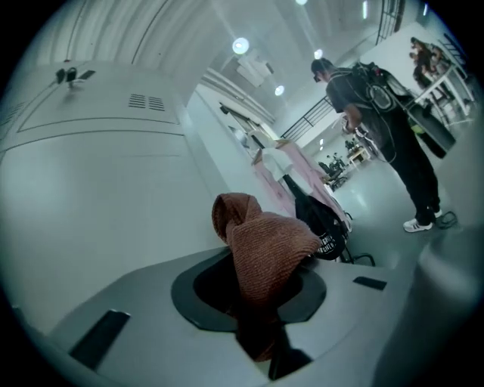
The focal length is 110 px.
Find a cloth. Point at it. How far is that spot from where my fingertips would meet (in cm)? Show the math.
Where the fingertips would meet: pixel (252, 244), depth ~ 11.0 cm
Cloth: pixel (277, 163), depth ~ 75.5 cm
Forward = object depth - fingertip depth = 75.5 - 11.0 = 64.5 cm
Right of the fingertips ~ 22.3 cm
Down from the fingertips ~ -25.0 cm
Distance = sqrt(forward**2 + right**2 + down**2) = sqrt(64.5**2 + 22.3**2 + (-25.0)**2) = 72.7 cm
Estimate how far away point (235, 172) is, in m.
1.015
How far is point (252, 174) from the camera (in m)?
1.168
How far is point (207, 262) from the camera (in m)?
0.072
